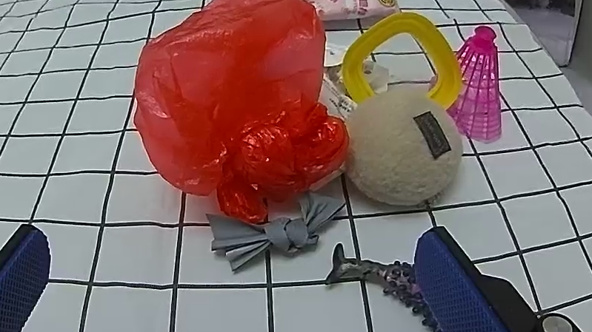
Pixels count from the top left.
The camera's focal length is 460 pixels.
What is the larger object in real life, the red plastic bag seen at (231, 115) or the beige round plush seen at (404, 142)? red plastic bag
Pretend the robot grabs the red plastic bag seen at (231, 115) and brings it to the beige round plush seen at (404, 142). Does the gripper carry it left or right in the frame? right
Horizontally in the photo, is the path from the knotted grey-blue cloth seen at (239, 239) to the beige round plush seen at (404, 142) to the right or to the left? right
To reach the red plastic bag seen at (231, 115), which vertical direction in the picture must the knotted grey-blue cloth seen at (239, 239) travel? up
Judging by the image, which way, down or up, should the beige round plush seen at (404, 142) go to reach the knotted grey-blue cloth seen at (239, 239)? down
